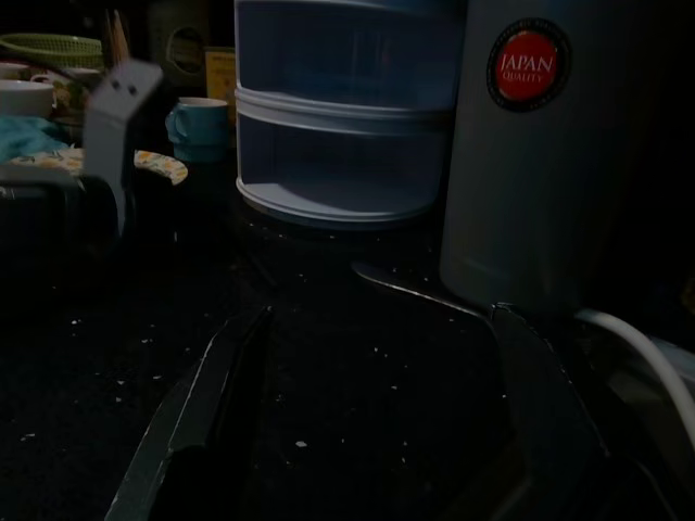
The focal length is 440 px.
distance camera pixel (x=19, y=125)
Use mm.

around 546 millimeters

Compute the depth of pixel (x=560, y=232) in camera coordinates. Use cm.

around 26.2 centimeters

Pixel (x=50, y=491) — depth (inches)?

around 6.4 inches

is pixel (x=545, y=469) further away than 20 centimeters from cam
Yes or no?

no

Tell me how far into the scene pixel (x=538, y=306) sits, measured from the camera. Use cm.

around 28.4 centimeters

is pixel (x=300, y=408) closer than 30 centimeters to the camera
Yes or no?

yes

